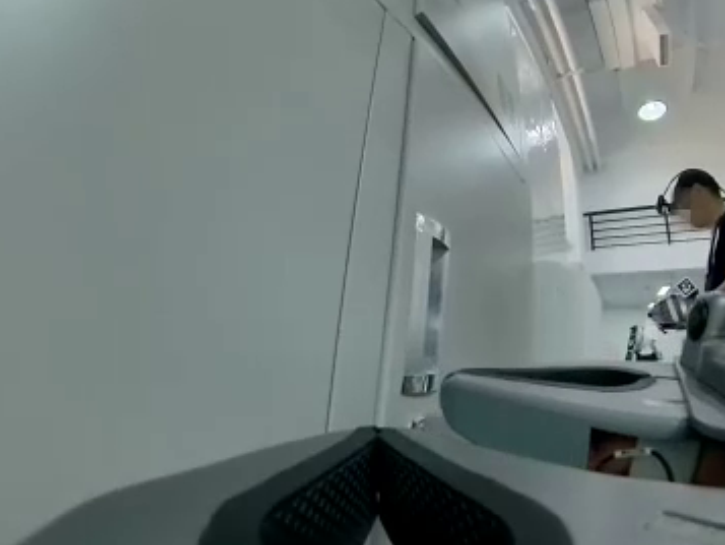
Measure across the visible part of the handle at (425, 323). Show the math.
Physical size ≈ 11.4 cm
Edges: (420, 394), (433, 220)
Size in the image = √((433 - 420)² + (394 - 220)²) = 174 px
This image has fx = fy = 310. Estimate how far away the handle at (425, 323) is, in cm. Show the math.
Depth = focal length · physical size / size in the image = 310 · 11.4 / 174 = 20.3 cm
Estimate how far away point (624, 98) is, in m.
3.85
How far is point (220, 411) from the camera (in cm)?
9.6
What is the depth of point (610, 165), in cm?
476.4
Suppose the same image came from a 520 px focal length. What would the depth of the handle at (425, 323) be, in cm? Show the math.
Depth = focal length · physical size / size in the image = 520 · 11.4 / 174 = 34.1 cm
